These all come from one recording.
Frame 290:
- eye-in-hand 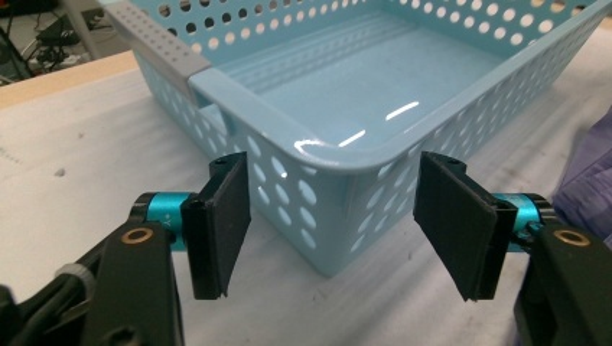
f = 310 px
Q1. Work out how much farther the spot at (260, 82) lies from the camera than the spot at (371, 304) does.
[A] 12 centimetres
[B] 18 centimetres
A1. A

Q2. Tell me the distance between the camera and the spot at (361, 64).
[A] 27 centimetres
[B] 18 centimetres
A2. A

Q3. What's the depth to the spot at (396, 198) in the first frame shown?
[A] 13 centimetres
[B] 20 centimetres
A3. A

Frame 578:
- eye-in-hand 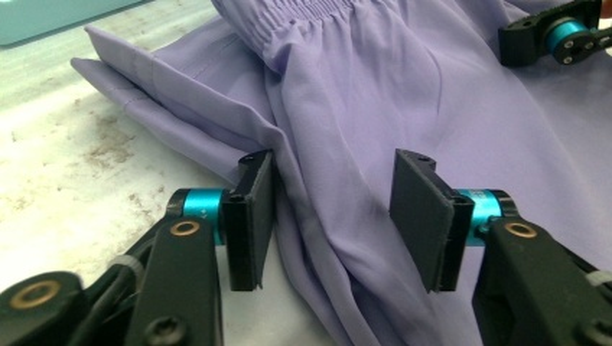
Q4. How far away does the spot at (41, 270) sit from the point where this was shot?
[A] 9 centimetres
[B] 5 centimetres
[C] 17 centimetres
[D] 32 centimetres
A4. A

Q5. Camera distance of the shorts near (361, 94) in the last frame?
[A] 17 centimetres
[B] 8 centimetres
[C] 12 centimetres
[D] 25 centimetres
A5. C

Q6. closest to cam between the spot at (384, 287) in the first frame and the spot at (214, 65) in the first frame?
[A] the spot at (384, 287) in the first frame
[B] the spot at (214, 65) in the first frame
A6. A

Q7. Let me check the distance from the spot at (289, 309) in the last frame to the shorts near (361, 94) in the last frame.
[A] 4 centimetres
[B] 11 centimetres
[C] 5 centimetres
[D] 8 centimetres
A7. D

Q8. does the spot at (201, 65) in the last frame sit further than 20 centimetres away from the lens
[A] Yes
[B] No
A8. B

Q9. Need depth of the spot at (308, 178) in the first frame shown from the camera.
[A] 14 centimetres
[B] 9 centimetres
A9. B

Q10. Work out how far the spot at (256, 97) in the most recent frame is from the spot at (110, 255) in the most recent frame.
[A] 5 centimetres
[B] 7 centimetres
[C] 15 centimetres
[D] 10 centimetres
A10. B

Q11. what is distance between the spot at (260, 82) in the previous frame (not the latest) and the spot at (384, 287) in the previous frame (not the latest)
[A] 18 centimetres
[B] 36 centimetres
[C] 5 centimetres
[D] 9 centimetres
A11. A

